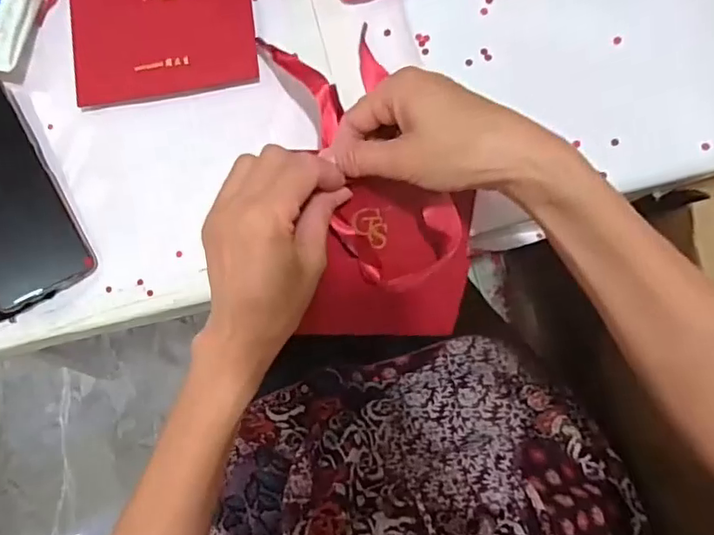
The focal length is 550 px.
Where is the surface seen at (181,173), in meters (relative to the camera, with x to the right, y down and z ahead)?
(-0.134, -0.071, 0.398)

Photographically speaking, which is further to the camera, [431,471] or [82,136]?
[431,471]

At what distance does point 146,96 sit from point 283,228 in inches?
7.54

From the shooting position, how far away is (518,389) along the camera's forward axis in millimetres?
527

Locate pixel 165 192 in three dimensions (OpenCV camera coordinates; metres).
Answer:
(-0.147, -0.057, 0.398)

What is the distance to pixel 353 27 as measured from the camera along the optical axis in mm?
408

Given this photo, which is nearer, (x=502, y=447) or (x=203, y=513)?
(x=203, y=513)

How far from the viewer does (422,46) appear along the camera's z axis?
410 mm

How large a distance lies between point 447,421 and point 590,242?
260 mm

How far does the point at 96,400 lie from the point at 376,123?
1120 millimetres

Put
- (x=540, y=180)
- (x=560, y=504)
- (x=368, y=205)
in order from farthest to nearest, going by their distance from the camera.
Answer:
(x=560, y=504), (x=368, y=205), (x=540, y=180)

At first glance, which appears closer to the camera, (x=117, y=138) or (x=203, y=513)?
(x=203, y=513)

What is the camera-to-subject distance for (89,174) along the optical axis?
1.290ft

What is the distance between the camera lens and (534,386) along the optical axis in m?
0.527

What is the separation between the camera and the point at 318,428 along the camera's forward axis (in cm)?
48.3

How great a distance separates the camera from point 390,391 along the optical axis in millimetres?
538

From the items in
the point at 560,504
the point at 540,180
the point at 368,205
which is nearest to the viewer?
the point at 540,180

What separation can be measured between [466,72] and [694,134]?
15.2cm

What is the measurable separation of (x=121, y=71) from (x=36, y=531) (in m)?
1.250

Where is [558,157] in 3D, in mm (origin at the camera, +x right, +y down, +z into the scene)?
(96, -54, 296)

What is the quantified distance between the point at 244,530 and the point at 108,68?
389mm

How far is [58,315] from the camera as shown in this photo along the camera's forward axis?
0.380 metres

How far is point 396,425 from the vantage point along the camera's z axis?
1.656 ft
